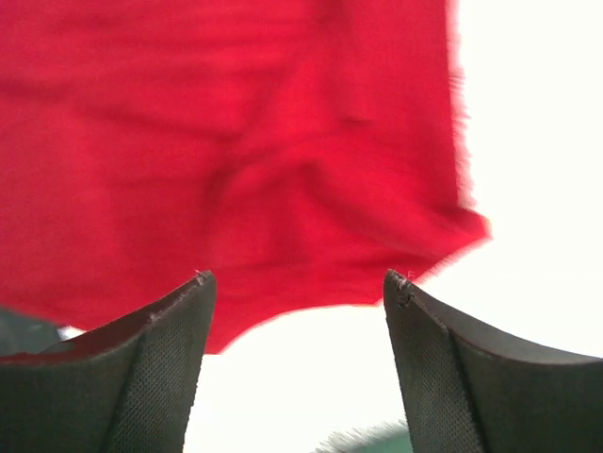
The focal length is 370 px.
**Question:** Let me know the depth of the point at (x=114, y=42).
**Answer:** The z-distance from the camera to the point at (x=114, y=42) is 24.5 centimetres.

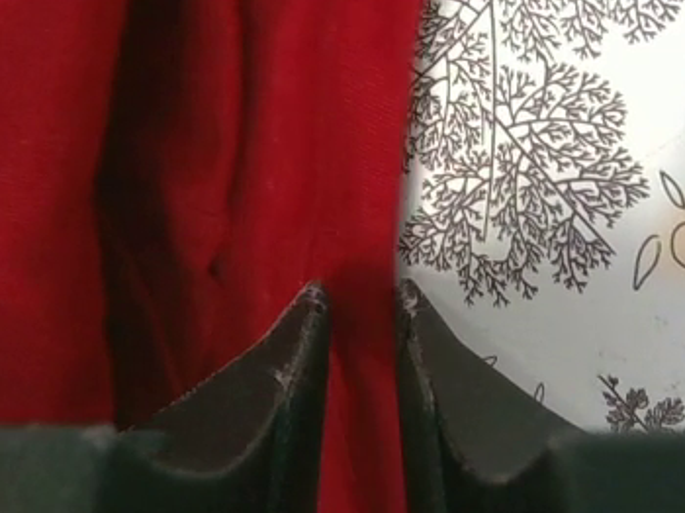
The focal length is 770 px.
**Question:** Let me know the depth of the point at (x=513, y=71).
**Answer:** The z-distance from the camera to the point at (x=513, y=71) is 13.0 centimetres.

